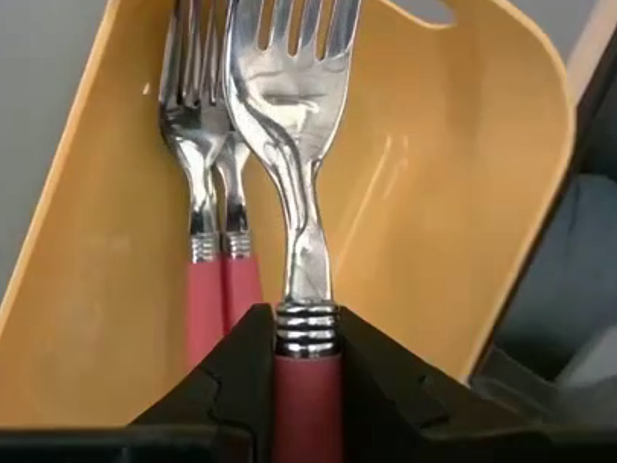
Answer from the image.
1. If I'm looking through this camera, how far away is the red handle at 306,418? Tell me briefly.
8.1 centimeters or so.
2. Find the real distance, not the image one, between the spot at 369,180 and the red handle at 306,418. Tell me briefly.
15.1 centimeters
3. the depth at the spot at 172,288? Tell me briefly.
Maybe 20.0 centimeters.
4. From the viewpoint of this shot, is the spot at 590,314 under 30 centimeters away? Answer yes or no.
No.
5. Find the difference in distance from the camera, the spot at 576,223 versus the spot at 416,119. Tell me briefly.
Roughly 28.8 centimeters farther from the camera.
6. How far does the spot at 281,40 lie from the point of view of this shot? Tell me briefly.
Around 9.5 centimeters.
7. The spot at 369,180 — depth? Tell me briefly.
Roughly 22.1 centimeters.
